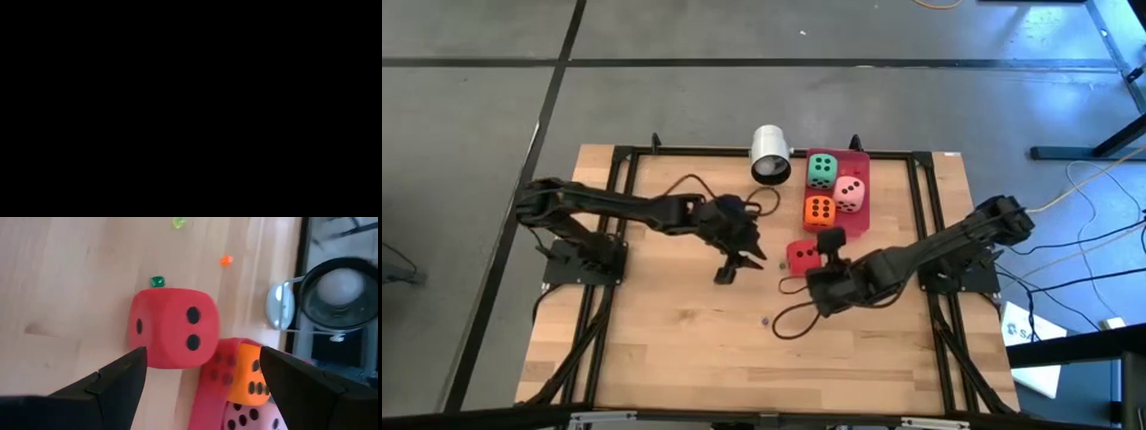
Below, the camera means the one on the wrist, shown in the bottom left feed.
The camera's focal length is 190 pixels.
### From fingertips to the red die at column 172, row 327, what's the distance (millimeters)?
75

